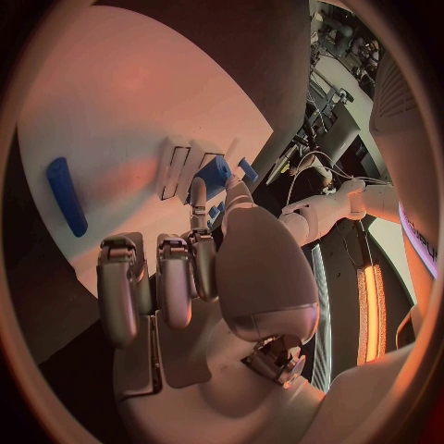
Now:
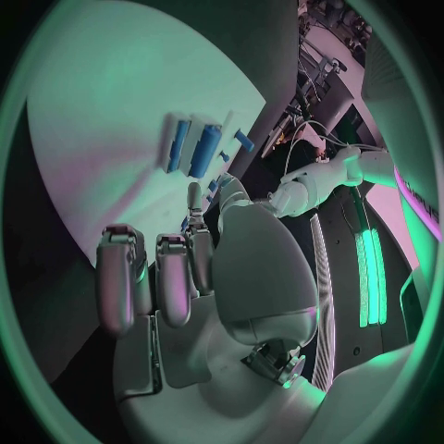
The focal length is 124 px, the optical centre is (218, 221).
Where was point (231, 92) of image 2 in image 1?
[237, 119]
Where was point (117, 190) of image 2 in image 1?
[107, 211]
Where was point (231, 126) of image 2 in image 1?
[235, 154]
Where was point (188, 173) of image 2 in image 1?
[185, 201]
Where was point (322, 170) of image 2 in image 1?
[325, 203]
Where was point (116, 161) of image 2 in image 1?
[106, 183]
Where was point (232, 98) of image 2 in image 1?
[238, 125]
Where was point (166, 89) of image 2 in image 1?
[164, 111]
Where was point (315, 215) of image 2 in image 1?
[317, 245]
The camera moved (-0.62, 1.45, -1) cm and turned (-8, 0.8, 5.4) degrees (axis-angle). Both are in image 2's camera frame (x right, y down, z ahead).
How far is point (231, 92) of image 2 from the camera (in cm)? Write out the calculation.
In image 1: (237, 119)
Lens distortion: too large to triangulate
Estimated depth ≈ 13.8 cm
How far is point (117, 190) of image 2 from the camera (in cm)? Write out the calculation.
In image 1: (107, 211)
Lens distortion: too large to triangulate
Estimated depth ≈ 9.5 cm
